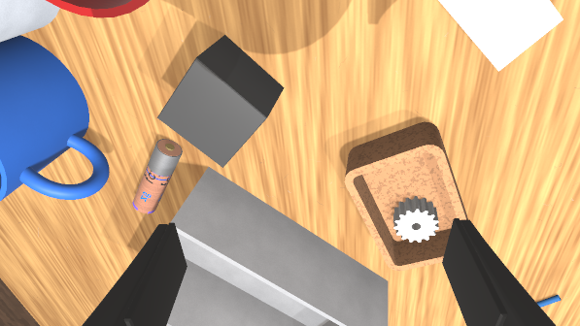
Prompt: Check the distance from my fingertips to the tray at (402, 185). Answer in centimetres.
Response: 17.9 cm.

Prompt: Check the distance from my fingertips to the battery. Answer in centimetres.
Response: 20.9 cm.

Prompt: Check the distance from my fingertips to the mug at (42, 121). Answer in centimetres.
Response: 21.9 cm.

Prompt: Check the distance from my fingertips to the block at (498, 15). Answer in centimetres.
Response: 15.4 cm.

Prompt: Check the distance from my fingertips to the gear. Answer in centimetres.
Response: 17.8 cm.

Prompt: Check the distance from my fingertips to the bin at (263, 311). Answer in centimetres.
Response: 28.1 cm.

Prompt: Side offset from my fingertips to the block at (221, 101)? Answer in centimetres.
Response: 4.8 cm left.

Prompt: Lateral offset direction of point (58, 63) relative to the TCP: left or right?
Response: Left.

